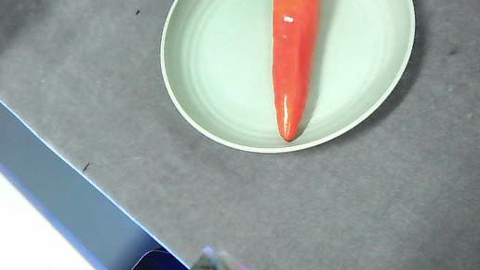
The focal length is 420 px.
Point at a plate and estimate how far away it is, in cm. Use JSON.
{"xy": [218, 30], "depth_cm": 37.9}
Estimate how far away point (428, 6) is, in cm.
33.3
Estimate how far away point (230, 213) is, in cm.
33.5
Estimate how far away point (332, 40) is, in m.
0.345
